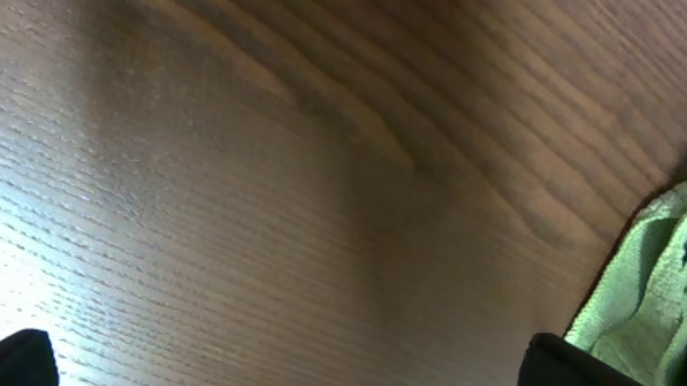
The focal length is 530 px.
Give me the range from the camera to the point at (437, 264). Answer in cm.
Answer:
24.4cm
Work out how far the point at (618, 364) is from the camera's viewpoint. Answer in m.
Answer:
0.284m
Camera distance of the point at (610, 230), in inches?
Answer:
11.3in
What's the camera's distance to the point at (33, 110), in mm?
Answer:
160mm
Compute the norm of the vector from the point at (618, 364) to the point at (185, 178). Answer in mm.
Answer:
236mm
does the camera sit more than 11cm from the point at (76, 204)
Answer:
yes
